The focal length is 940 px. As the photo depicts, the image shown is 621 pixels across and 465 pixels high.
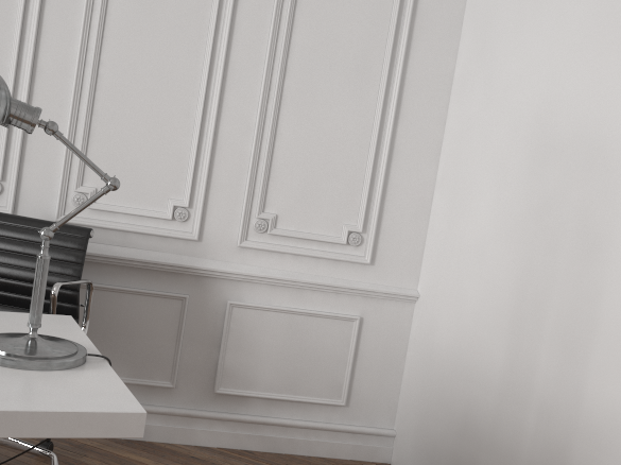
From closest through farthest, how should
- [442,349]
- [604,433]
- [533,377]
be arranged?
[604,433]
[533,377]
[442,349]

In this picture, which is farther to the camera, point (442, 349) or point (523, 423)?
point (442, 349)

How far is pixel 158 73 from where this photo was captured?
391 centimetres

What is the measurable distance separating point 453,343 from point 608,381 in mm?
916

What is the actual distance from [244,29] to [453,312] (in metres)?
1.48

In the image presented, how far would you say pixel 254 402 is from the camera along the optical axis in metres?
4.14

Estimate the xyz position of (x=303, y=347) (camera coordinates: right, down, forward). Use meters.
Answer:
(-0.03, 0.51, 4.14)

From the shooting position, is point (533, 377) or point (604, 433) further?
point (533, 377)

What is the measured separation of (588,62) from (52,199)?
86.3 inches

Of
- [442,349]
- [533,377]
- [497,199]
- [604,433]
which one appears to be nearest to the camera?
[604,433]

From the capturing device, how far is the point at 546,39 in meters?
3.54

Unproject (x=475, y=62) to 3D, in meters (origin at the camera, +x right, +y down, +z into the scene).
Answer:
(0.70, -0.73, 3.96)

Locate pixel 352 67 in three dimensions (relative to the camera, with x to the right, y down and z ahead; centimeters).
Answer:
(18, -71, 403)

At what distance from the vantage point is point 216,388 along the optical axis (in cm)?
409

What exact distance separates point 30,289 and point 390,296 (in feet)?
5.00

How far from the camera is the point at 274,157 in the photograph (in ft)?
13.2

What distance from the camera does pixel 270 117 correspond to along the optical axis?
4.00 meters

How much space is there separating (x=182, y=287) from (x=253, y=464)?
81cm

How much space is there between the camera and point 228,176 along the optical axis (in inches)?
158

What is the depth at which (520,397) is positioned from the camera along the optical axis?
3464mm

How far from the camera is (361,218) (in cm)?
410

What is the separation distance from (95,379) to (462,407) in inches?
76.8

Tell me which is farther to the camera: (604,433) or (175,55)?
(175,55)
